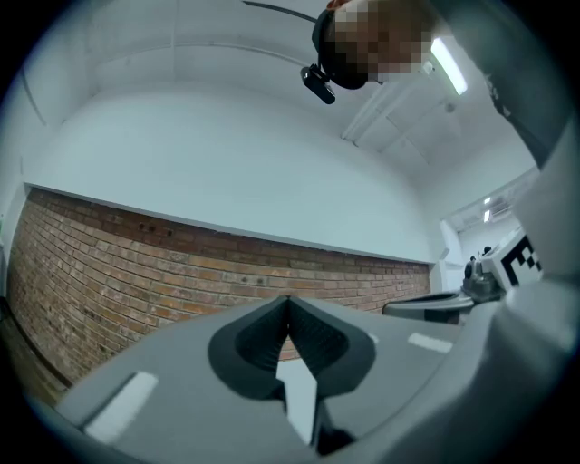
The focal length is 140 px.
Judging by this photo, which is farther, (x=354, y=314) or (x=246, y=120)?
(x=246, y=120)

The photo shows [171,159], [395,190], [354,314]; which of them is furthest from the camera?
[395,190]

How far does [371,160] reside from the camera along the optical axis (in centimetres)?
144.0

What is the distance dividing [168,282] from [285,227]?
0.65 metres

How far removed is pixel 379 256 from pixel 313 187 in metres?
0.72

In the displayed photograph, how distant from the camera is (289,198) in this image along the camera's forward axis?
75.9 cm

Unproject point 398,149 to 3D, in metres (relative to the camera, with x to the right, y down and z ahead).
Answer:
(1.730, -1.306, 1.651)

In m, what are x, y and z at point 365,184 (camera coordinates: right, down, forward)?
(0.713, -0.445, 1.154)

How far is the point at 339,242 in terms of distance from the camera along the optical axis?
0.78 m

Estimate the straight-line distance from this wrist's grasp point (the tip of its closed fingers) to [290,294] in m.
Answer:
0.67

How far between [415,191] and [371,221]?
196.9 centimetres

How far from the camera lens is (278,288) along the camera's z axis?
701 millimetres

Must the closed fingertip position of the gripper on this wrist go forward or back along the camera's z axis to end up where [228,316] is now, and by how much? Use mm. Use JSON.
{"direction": "back", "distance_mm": 43}

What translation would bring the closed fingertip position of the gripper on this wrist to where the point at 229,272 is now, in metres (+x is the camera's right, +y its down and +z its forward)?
(-0.309, 0.151, 0.530)

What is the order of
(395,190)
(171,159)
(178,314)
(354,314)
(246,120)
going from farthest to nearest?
(395,190) > (246,120) > (171,159) > (178,314) > (354,314)

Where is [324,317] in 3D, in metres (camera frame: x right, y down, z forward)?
(0.020, 0.049, 0.070)

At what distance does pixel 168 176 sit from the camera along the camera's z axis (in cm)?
53.6

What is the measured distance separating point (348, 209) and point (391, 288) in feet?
2.82

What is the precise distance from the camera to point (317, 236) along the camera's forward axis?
741 mm

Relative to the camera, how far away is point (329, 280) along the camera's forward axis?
0.83m

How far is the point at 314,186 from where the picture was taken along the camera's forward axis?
871 millimetres

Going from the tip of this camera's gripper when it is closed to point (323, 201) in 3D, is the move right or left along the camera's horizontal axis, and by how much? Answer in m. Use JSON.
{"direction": "right", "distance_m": 0.211}

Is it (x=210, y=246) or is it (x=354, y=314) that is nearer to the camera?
(x=354, y=314)

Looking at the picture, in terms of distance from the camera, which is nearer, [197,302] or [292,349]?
[197,302]

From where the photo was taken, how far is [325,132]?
1.24m

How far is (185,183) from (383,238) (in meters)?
1.38

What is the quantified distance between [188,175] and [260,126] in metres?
0.69
